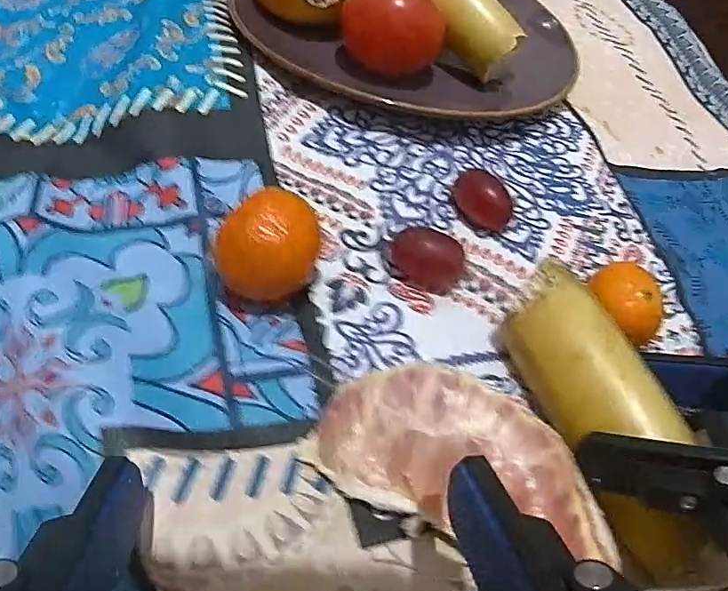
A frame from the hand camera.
the spot at pixel (453, 85) range from camera: 0.26 m.
the spot at pixel (208, 167) distance to camera: 0.21 m.
estimated 3D distance, the spot at pixel (117, 13) to the spot at pixel (453, 85): 0.18 m.
the spot at pixel (317, 580) vs the spot at pixel (652, 295) nearer camera: The spot at pixel (317, 580).
the spot at pixel (652, 295) ↔ the spot at pixel (3, 589) distance: 0.21 m.
